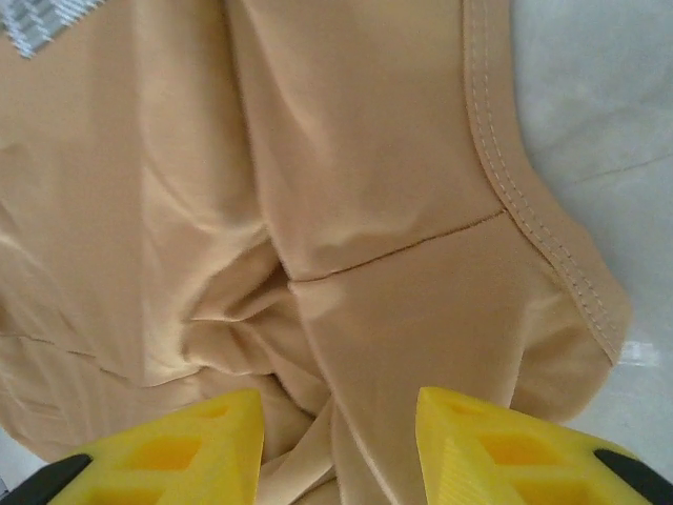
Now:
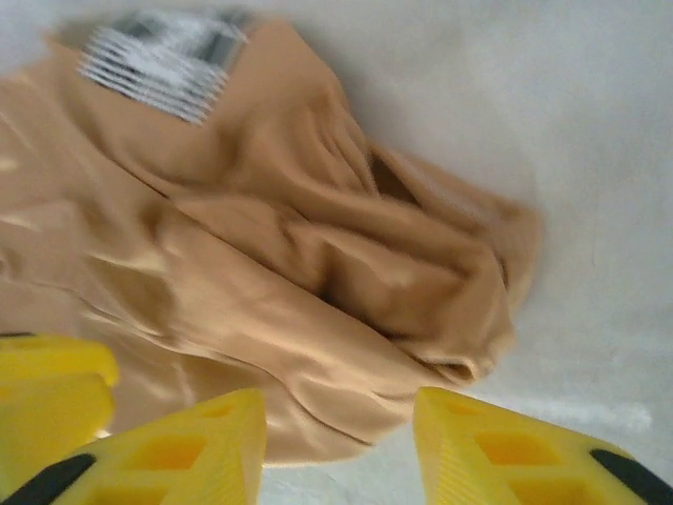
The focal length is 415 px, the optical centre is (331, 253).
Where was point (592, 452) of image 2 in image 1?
on the gripper
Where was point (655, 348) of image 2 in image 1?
out of view
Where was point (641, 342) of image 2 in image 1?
out of view
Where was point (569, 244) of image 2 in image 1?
out of view
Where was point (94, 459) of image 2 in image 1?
on the gripper
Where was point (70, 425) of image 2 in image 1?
out of view
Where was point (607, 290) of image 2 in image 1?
out of view
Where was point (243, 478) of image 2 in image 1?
on the gripper
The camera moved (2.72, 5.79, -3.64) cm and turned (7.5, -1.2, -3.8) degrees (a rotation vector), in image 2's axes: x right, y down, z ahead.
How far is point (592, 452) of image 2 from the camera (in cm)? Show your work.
Same point in image 1: it moves with the camera, so can't triangulate
Depth by eye: about 6.2 cm
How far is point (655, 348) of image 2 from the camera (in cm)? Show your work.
Same point in image 1: out of view, so can't triangulate
Depth by eye: about 12.6 cm
